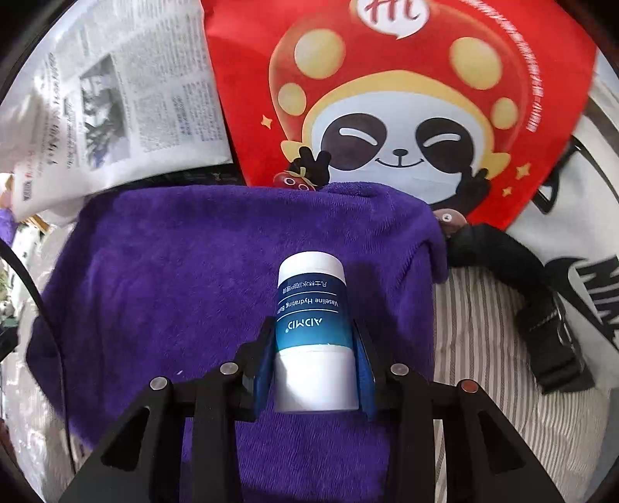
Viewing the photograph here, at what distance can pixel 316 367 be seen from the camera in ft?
0.27

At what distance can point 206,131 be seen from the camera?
5.52 inches

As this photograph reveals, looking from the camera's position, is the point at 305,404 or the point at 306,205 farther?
the point at 306,205

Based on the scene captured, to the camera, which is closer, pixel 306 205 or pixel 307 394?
pixel 307 394

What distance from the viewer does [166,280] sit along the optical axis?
0.16 meters

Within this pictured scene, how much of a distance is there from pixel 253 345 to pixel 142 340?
4.45 inches

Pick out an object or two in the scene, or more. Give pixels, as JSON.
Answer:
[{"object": "white Nike bag", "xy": [588, 252]}]

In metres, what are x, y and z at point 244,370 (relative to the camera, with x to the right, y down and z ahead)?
(-0.024, 0.037, 0.074)

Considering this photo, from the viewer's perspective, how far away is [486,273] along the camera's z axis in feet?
0.52

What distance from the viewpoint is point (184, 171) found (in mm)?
166

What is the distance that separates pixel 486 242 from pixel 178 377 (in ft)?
0.77

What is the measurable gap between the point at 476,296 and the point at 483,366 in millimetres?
55

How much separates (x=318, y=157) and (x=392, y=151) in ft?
0.15

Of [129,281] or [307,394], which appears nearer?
[307,394]

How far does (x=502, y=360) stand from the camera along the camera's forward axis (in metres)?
0.12

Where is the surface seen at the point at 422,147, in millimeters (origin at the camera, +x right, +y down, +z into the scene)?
(63, -67, 116)

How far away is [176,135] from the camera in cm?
14.0

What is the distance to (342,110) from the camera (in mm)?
110
